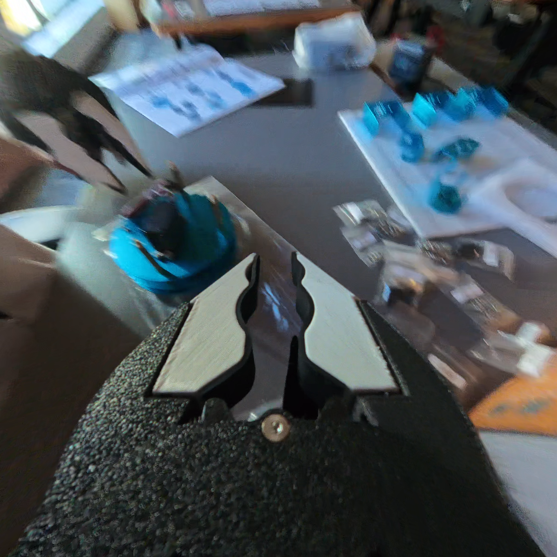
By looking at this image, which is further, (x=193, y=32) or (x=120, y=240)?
(x=193, y=32)

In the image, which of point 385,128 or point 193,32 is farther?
point 193,32

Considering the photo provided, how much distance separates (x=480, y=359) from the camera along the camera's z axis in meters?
0.204

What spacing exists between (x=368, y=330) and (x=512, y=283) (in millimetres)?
269

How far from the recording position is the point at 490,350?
0.670ft

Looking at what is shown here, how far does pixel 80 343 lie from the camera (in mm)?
224

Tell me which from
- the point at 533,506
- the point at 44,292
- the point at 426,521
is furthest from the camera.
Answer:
the point at 44,292

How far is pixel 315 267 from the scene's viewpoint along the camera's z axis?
11.7cm

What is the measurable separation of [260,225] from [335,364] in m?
0.250

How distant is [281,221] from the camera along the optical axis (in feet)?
0.992

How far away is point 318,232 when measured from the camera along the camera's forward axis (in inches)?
11.44

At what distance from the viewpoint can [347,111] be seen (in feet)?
1.481

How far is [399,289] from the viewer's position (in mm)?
238

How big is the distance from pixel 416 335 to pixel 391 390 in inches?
7.25

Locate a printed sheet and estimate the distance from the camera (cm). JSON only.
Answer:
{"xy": [186, 90], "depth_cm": 51.1}

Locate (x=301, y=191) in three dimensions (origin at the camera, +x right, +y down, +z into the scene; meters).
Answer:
(0.032, -0.123, 0.332)

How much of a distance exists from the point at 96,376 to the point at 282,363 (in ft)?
0.545

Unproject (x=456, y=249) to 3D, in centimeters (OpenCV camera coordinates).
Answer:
(20.3, -3.3, 26.7)
